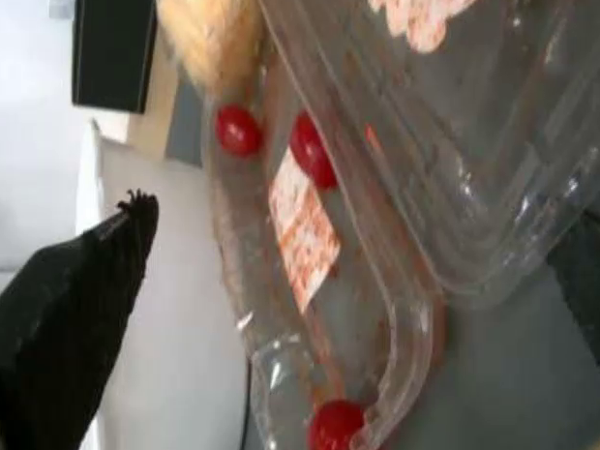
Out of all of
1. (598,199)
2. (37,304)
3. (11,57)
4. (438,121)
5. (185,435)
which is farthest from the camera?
(11,57)

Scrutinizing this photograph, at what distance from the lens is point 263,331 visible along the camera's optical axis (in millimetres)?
212

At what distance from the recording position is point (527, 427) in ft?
0.454

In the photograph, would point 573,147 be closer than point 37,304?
No

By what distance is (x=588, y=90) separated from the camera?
11.7cm

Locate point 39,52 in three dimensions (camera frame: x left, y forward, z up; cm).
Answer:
(38.3, 70.3, 19.1)

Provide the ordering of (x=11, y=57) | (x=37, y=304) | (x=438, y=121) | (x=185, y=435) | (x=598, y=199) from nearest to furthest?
(x=37, y=304)
(x=598, y=199)
(x=438, y=121)
(x=185, y=435)
(x=11, y=57)

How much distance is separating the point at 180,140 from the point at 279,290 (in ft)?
0.960

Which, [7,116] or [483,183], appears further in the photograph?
[7,116]

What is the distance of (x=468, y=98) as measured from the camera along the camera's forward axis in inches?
5.85

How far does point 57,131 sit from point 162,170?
1.842ft

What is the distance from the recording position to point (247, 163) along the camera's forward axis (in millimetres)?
280

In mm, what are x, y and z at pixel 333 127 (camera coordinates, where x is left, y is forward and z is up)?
(-13, 187, 29)

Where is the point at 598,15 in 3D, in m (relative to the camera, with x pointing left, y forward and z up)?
(-0.075, 0.115, 0.040)

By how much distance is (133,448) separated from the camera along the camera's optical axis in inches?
10.04

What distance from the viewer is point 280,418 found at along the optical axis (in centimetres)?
19.9

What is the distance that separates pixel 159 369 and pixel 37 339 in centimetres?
18.6

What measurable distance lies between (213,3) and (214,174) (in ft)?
0.263

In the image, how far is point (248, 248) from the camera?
239 mm

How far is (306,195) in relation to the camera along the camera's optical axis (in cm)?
21.8

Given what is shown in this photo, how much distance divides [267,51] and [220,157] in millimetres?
57

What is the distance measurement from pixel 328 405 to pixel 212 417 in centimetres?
13.0

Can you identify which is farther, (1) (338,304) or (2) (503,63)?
(1) (338,304)
